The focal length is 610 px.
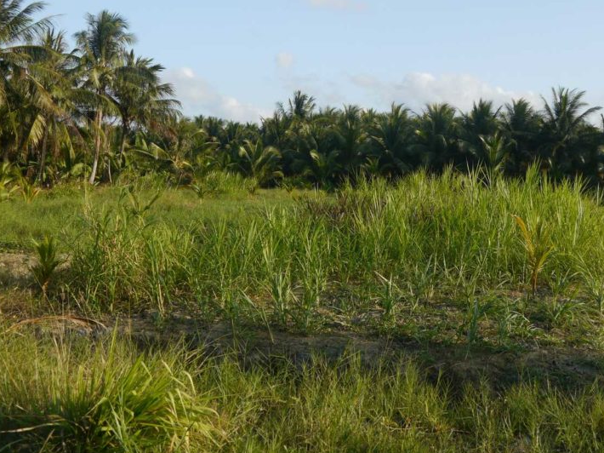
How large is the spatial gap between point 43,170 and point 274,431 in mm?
26988

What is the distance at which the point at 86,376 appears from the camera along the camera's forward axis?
3435mm

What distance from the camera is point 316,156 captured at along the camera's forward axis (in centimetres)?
3095

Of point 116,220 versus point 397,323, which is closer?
point 397,323

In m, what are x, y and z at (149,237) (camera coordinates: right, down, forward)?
(-1.57, 0.11, 6.45)

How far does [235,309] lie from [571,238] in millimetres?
4166

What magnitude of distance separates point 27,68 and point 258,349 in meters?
23.8

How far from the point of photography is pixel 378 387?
4016mm

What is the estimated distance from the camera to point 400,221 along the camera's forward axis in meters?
7.15

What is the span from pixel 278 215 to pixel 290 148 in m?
27.3

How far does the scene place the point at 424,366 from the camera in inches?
180

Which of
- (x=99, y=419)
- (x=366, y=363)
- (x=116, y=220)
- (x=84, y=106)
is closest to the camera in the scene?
(x=99, y=419)

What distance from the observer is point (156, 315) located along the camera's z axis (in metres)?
5.71

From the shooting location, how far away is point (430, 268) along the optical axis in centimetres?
683

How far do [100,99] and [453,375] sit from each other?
91.5 ft

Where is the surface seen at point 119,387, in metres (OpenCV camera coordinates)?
(-0.85, 0.75, 2.99)

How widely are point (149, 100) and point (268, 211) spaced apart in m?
26.4

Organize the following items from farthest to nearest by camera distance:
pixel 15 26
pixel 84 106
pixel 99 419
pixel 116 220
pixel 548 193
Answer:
1. pixel 84 106
2. pixel 15 26
3. pixel 548 193
4. pixel 116 220
5. pixel 99 419

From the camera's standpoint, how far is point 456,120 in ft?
106

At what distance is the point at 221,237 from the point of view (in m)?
6.45

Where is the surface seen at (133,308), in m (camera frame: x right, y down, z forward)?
(-1.59, 0.77, 6.00)

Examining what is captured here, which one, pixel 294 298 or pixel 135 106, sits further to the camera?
pixel 135 106

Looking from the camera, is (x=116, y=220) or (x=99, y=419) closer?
(x=99, y=419)
